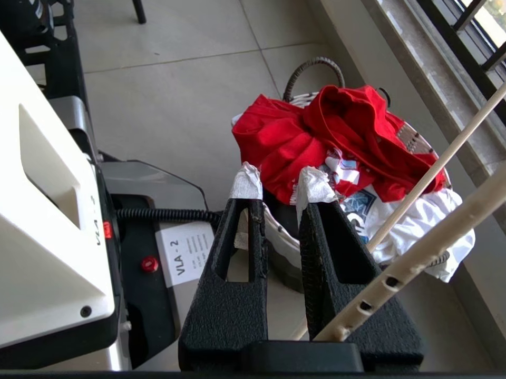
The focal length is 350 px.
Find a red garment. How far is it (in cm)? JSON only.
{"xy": [285, 135], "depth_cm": 57.9}
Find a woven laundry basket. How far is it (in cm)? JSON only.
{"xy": [281, 212], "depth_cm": 58.6}
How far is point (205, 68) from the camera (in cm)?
113.5
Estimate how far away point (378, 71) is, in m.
0.99
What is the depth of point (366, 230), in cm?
57.1
